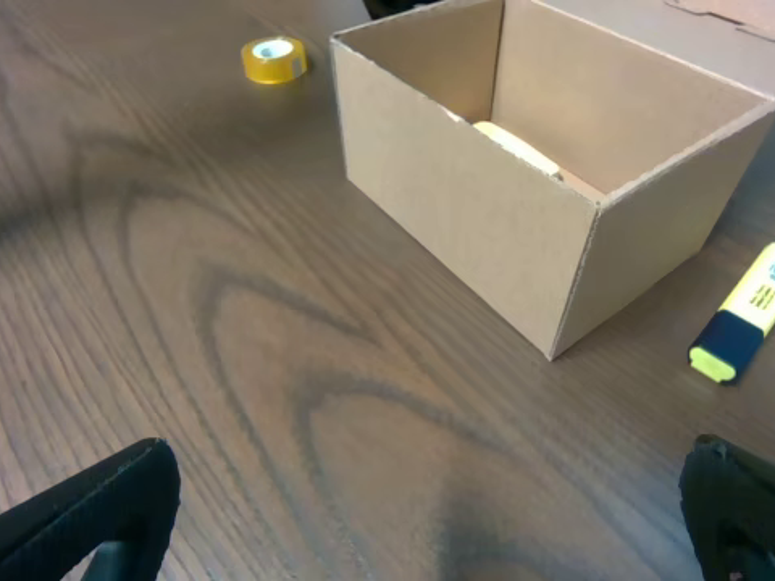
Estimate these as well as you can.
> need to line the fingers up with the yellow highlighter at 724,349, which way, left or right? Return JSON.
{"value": "right"}
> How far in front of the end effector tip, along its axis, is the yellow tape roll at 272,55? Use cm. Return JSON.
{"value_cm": 42.2}
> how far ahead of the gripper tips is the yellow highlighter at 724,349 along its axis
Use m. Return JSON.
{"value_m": 0.147}
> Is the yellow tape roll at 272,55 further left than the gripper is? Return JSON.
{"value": true}
